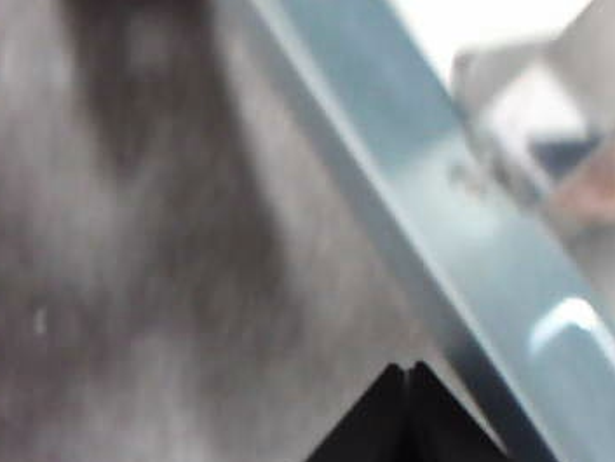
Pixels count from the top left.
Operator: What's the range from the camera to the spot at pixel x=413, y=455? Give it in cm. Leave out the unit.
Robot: 10.9
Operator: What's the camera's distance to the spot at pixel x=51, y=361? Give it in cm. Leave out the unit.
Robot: 13.4
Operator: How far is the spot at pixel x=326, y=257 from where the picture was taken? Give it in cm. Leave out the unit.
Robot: 18.0
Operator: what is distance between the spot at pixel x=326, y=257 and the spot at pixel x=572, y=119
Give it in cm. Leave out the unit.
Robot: 7.1
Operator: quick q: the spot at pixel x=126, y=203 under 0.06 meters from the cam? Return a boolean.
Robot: false
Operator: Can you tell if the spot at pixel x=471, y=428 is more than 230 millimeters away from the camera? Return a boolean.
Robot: false
